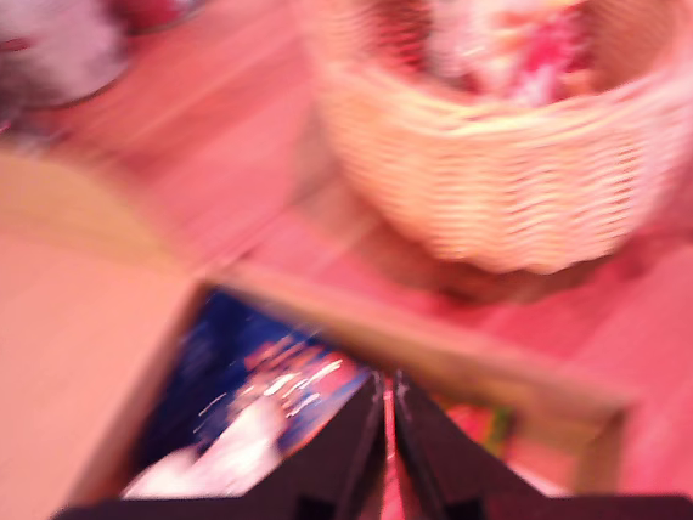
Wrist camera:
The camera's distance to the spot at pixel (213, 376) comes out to 27 centimetres.
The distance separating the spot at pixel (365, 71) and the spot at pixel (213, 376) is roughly 17 centimetres.
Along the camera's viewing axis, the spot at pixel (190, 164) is 39 centimetres out.
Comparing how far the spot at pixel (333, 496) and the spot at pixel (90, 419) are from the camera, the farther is the spot at pixel (90, 419).
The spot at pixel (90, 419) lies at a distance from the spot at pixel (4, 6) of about 34 centimetres.
